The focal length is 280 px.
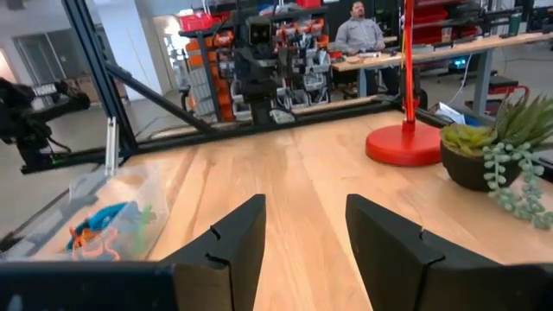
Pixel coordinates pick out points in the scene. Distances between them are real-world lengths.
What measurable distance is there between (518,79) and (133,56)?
19.043ft

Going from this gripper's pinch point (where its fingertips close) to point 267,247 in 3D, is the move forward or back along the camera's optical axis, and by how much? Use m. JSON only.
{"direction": "forward", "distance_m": 0.229}

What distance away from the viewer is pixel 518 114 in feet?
1.11

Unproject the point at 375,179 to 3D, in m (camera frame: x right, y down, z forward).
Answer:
(0.156, 0.036, 0.446)

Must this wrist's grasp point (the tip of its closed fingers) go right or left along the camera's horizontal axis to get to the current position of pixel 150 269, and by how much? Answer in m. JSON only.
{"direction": "left", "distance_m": 0.026}

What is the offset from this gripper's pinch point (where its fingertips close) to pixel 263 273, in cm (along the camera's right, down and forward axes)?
(-2.6, 10.8, 19.3)

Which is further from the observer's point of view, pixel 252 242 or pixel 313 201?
pixel 313 201

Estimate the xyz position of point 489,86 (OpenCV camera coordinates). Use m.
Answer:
(2.125, -0.702, 2.772)

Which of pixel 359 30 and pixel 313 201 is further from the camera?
pixel 359 30

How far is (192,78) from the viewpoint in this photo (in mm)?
2756

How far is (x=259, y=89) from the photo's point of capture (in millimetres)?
692

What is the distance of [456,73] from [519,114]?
457.4cm

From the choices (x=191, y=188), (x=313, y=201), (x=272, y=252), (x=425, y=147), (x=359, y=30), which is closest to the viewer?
(x=272, y=252)

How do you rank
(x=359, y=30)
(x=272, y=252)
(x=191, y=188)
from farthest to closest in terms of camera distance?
(x=359, y=30)
(x=191, y=188)
(x=272, y=252)

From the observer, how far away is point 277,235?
0.35 metres

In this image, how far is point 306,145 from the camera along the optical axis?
0.62 meters

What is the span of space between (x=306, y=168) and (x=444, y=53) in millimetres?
2342

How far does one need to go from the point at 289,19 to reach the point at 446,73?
3.40 meters

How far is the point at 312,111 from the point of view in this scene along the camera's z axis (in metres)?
0.81

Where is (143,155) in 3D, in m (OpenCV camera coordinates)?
(-0.350, -0.002, 0.720)

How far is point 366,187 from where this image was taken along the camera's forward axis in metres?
0.43

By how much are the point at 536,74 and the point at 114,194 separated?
492.7 cm

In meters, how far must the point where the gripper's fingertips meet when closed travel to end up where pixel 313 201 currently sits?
0.31

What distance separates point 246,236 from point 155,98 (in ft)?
2.29

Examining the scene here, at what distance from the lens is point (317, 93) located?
2.36 metres

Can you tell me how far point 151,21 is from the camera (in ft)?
15.56

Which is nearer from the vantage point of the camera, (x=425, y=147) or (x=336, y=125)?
(x=425, y=147)
